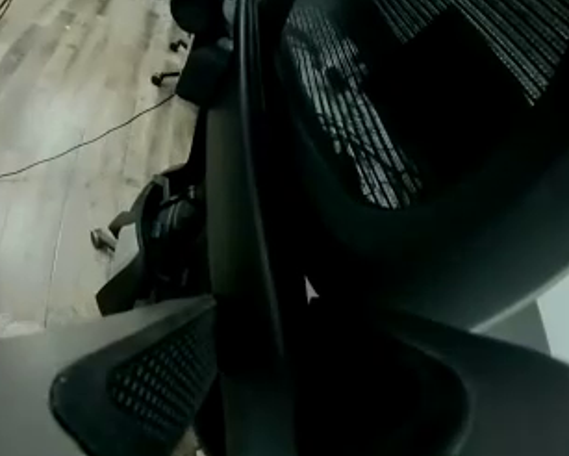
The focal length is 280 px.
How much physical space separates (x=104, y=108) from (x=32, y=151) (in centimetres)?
38.5

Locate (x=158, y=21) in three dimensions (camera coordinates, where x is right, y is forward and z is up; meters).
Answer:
(-0.830, 1.412, 1.344)

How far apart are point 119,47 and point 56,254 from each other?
1149 mm

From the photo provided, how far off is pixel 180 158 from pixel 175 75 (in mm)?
507

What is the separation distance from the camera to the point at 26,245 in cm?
70.7

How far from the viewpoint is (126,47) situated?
1.184 m

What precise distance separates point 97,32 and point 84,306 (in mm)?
1379

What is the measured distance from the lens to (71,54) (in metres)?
0.945

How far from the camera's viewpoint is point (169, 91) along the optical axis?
1.305m

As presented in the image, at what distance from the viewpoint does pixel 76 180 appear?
0.874 m

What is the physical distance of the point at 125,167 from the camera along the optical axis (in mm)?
1027

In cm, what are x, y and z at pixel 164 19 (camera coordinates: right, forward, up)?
(-81.0, 144.9, 138.9)

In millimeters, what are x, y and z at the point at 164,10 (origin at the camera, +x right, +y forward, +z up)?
(-841, 1477, 1508)

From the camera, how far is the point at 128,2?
127.7 centimetres

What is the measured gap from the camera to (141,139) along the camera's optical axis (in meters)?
1.114

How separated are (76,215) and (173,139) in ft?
1.931

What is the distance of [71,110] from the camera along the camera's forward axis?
2.971 feet
